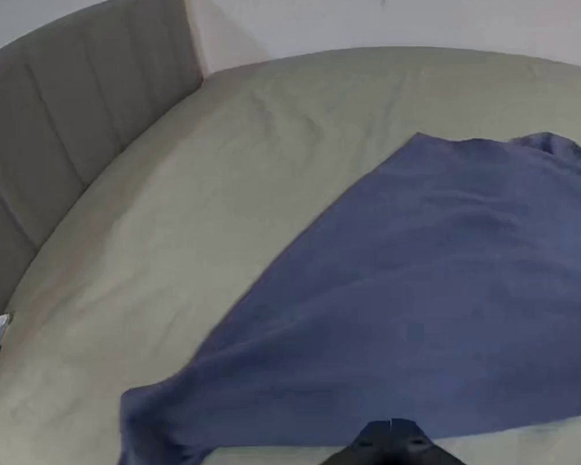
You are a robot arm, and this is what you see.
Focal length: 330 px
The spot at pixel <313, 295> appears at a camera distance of 0.26 metres.
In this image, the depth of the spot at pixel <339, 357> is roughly 0.21 metres.
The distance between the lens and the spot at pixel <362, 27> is 0.90 metres.
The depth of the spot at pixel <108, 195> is 0.55 metres.
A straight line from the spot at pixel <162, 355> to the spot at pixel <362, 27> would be 1.02 metres long.
